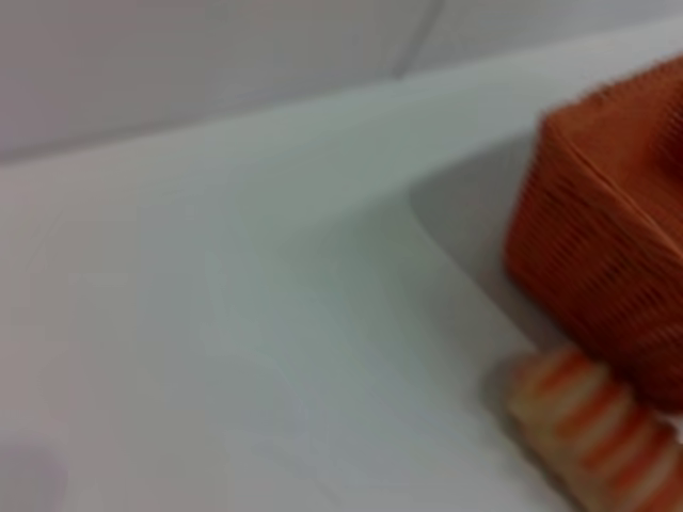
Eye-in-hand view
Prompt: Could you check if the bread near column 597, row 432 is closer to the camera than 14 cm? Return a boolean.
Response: False

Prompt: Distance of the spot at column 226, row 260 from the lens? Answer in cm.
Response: Approximately 33.5 cm

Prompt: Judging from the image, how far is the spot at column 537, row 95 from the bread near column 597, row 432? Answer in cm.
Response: Approximately 33.4 cm

